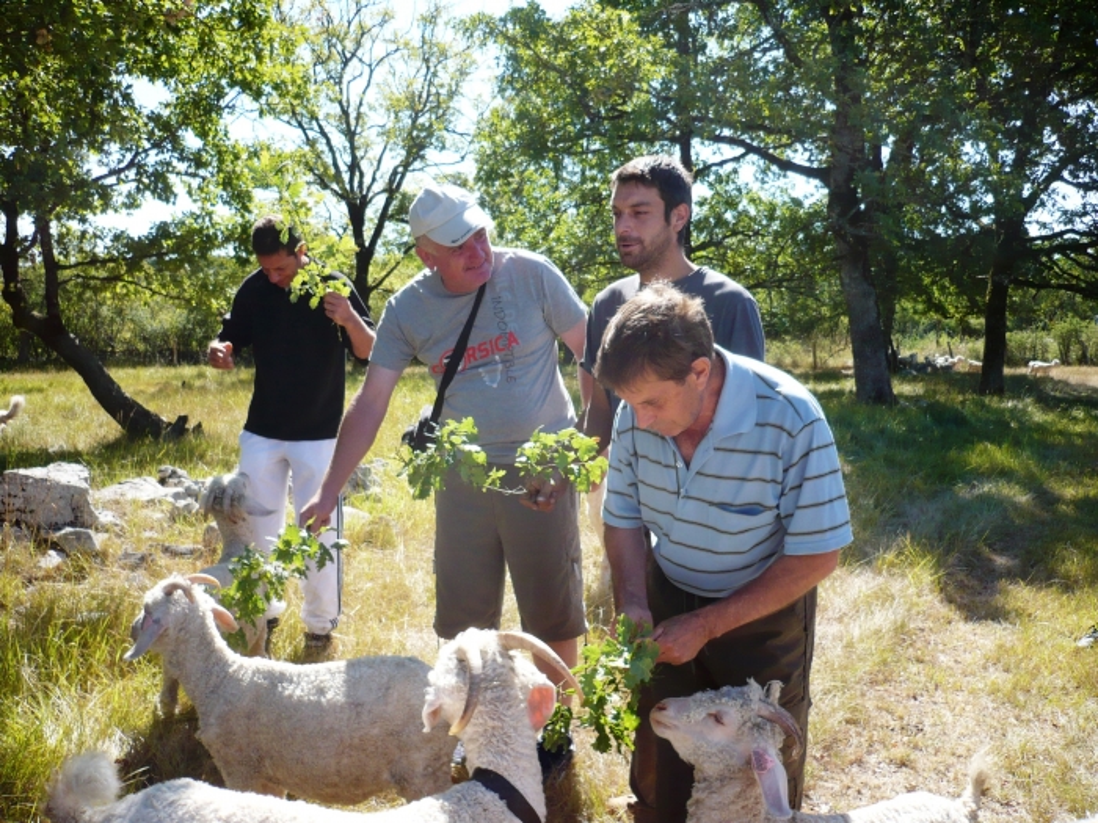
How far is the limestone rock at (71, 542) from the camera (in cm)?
611.7
